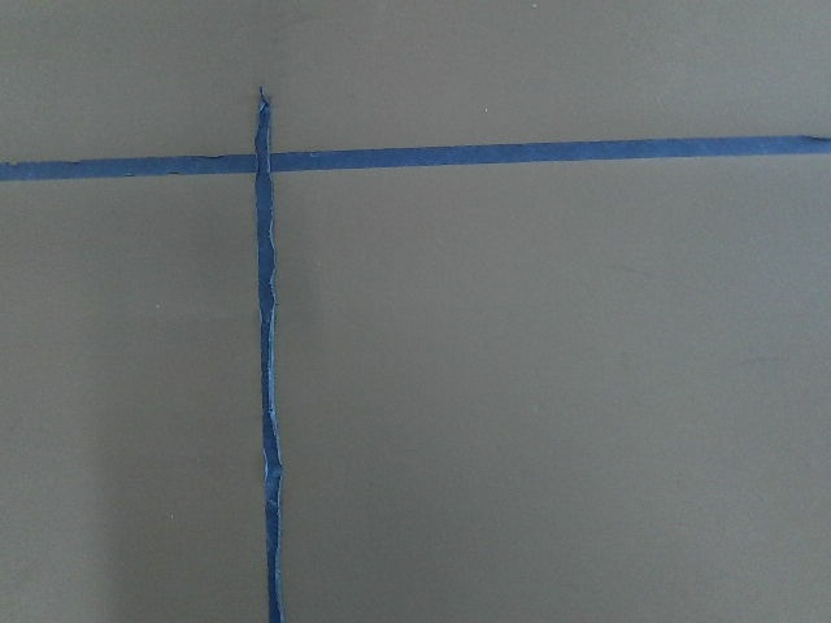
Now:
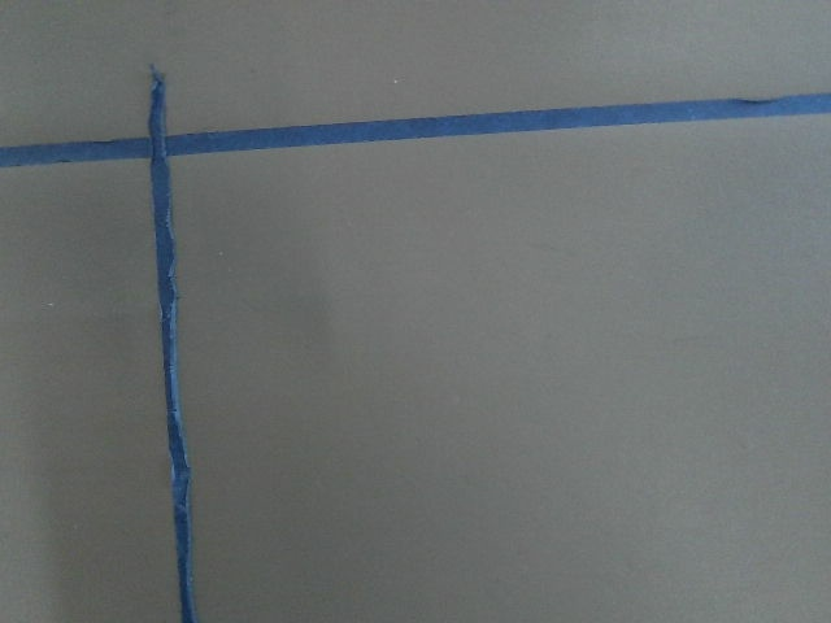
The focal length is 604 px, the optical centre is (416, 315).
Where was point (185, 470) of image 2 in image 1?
[277, 467]
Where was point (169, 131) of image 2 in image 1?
[274, 149]
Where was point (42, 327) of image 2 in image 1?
[147, 328]
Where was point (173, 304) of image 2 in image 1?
[273, 310]
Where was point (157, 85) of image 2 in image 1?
[264, 106]
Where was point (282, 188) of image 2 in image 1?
[377, 205]
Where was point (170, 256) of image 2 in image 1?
[271, 265]
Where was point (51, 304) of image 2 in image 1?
[157, 307]
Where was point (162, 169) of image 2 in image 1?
[267, 184]
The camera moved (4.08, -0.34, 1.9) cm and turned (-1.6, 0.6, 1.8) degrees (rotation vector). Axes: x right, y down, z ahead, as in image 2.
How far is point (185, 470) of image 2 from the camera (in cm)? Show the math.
Same point in image 1: (277, 467)
Lens distortion: small
Without the rotation = (277, 467) rotated by (1.6, -0.6, -1.8) degrees = (276, 454)
Shift in x = 276 - 185 = 91 px
Pixels from centre = 276 - 416 = -140 px
Depth = (focal length · move right - pixels from centre · move ahead) / shift = (604 · 4.08 - (-140) · 1.9) / 91 = (2464.32 - (-266)) / 91 = 2730.32 / 91 = 30.0 cm
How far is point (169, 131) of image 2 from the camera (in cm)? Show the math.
Same point in image 1: (274, 149)
Lens distortion: small
Without the rotation = (274, 149) rotated by (1.6, -0.6, -1.8) degrees = (261, 135)
Shift in x = 261 - 169 = 92 px
Pixels from centre = 261 - 416 = -155 px
Depth = (focal length · move right - pixels from centre · move ahead) / shift = (604 · 4.08 - (-155) · 1.9) / 92 = (2464.32 - (-294.5)) / 92 = 2758.82 / 92 = 30.0 cm
